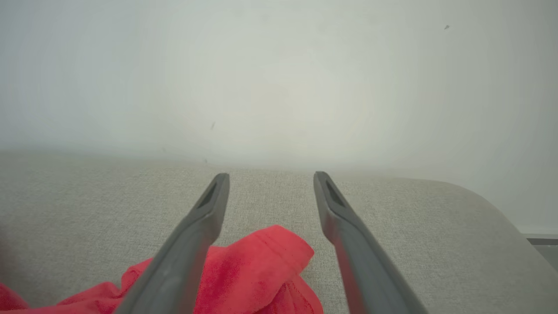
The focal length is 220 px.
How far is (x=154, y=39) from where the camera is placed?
13.55 inches

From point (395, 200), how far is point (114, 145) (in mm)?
569

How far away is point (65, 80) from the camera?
0.39 metres

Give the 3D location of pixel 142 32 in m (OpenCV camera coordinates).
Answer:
(-0.228, -0.234, 0.339)

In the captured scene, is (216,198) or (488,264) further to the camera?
(488,264)

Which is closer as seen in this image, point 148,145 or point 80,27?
point 80,27

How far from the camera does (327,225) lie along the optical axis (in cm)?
8.9

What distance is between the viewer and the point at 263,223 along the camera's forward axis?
8.63 inches

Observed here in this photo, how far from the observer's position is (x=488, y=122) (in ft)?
1.29

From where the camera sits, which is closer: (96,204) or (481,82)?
(96,204)

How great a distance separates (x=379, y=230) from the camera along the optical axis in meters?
0.22

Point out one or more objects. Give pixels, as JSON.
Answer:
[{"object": "garment", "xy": [257, 266]}]

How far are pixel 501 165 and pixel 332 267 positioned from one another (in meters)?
0.54

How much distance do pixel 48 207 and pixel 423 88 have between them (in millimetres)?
565

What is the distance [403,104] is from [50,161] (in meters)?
0.59

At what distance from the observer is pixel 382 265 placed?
0.06 meters

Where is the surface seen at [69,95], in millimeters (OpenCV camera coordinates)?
(-428, -160, 408)

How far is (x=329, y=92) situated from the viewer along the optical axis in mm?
380
